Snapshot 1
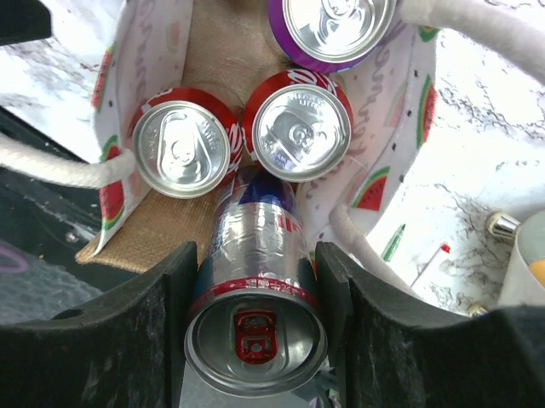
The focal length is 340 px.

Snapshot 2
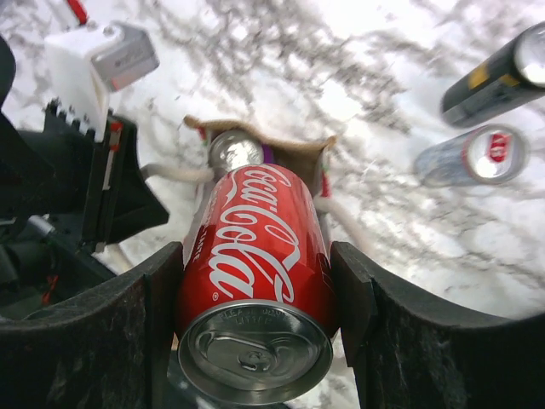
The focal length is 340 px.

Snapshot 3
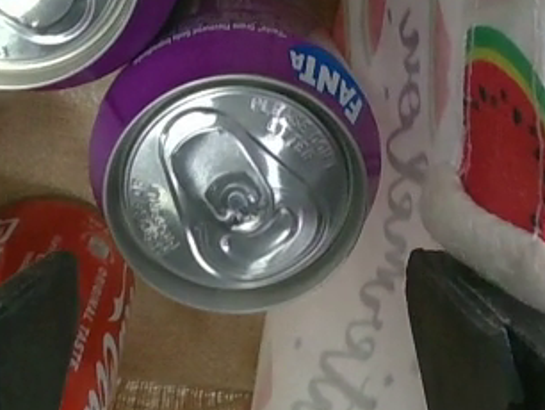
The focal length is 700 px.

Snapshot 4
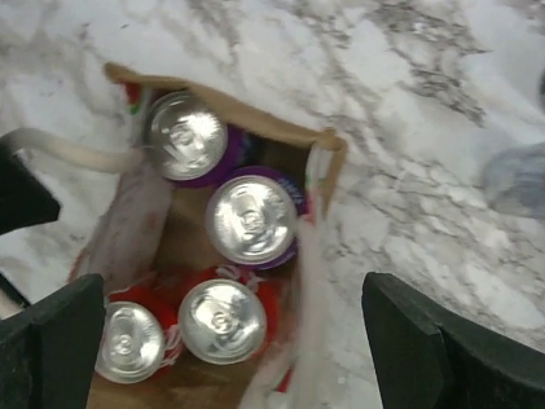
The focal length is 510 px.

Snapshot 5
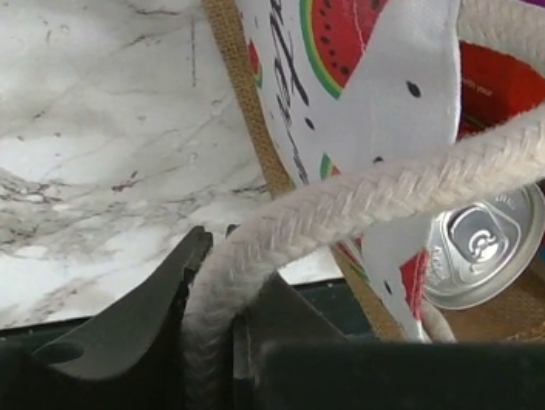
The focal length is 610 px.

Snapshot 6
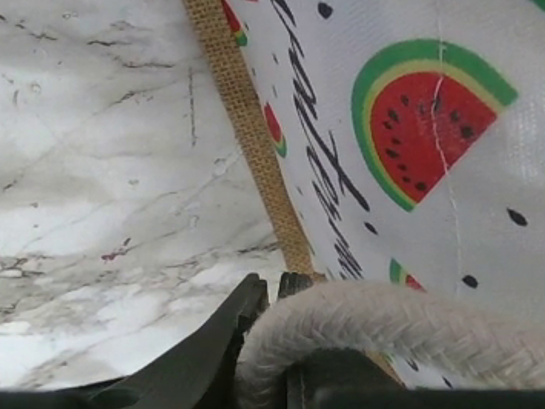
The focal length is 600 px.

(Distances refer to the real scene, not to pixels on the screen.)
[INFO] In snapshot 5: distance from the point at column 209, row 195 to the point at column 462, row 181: 22.5 cm.
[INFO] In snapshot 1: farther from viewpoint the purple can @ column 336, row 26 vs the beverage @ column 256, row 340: The purple can.
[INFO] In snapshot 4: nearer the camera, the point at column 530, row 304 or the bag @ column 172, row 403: The bag @ column 172, row 403.
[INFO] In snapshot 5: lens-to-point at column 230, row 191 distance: 30.4 cm.
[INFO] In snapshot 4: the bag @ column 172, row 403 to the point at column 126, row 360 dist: 5.1 cm.
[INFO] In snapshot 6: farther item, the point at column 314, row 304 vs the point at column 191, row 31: The point at column 191, row 31.
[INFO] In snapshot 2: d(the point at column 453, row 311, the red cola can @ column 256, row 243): 6.8 cm.
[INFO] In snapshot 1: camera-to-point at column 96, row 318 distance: 6.9 cm.
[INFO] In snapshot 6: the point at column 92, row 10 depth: 19.5 cm.
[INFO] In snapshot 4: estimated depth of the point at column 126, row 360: 31.8 cm.
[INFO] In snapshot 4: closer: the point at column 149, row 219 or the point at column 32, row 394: The point at column 32, row 394.
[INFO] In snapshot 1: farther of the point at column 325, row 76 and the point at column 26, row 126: The point at column 26, row 126.
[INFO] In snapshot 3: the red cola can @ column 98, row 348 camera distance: 20.8 cm.
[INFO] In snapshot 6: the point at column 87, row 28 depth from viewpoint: 19.7 cm.
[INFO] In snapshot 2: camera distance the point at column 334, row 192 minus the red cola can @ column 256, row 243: 30.7 cm.
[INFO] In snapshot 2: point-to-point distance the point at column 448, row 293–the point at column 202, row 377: 39.5 cm.
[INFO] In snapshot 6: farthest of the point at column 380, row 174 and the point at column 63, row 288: The point at column 63, row 288.
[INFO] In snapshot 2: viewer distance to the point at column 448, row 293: 42.1 cm.
